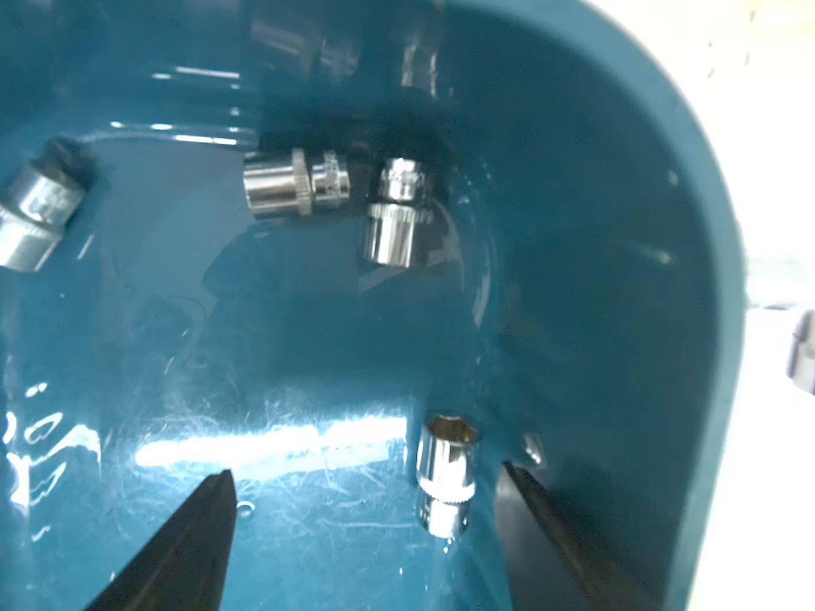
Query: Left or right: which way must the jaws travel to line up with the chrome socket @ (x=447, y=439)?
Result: Going by the photo, right.
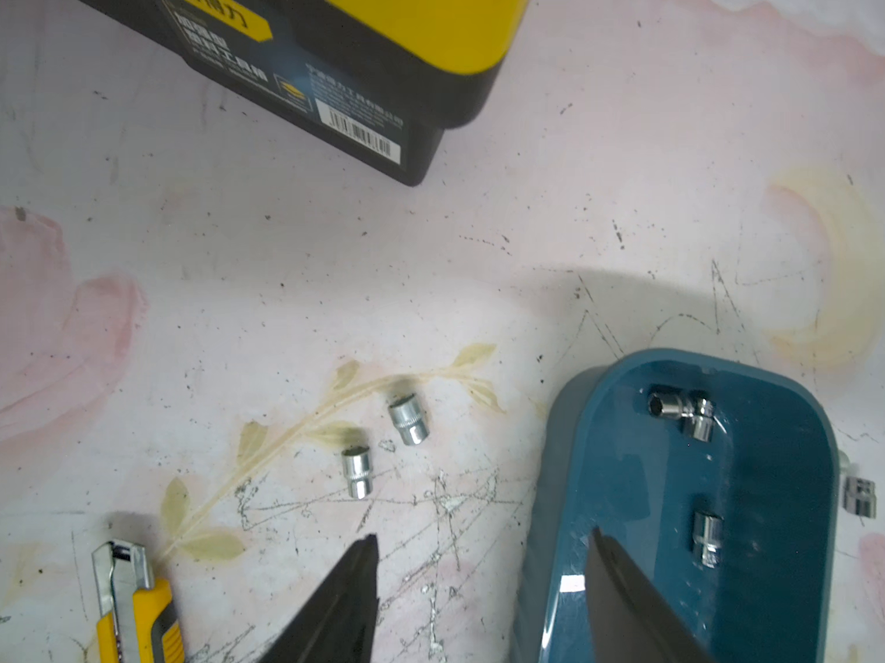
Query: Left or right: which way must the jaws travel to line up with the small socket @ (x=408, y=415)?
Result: Going by the photo, left.
